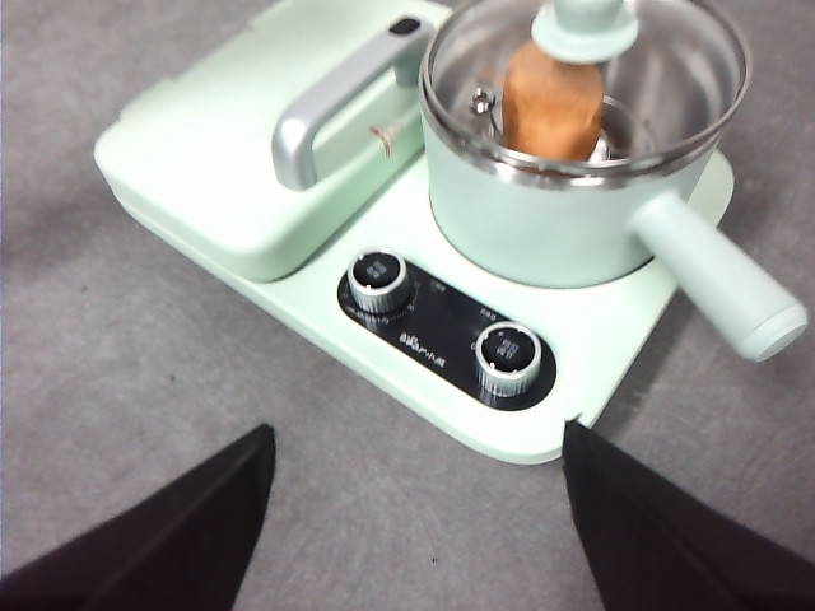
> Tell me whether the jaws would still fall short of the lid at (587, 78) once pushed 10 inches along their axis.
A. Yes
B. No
B
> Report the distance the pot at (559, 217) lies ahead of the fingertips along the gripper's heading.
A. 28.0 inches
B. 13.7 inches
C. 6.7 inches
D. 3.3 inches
C
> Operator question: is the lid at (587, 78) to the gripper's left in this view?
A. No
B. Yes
A
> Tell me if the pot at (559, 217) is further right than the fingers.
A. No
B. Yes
B
